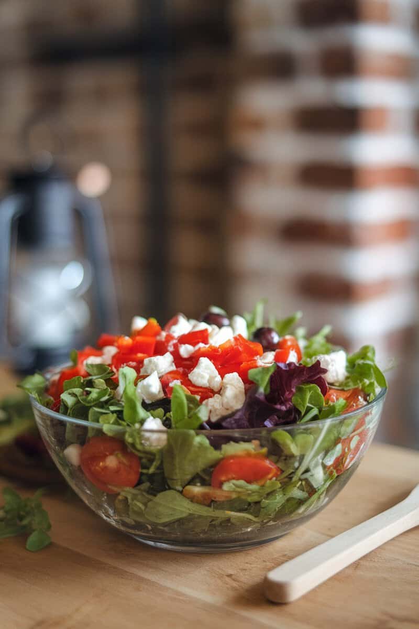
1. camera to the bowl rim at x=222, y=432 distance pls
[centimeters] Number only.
63.8
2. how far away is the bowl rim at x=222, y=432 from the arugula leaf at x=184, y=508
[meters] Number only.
0.055
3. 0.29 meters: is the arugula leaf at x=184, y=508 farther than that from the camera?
Yep.
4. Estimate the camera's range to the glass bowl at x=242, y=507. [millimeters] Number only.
663
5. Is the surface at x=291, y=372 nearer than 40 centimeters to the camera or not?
Nope.
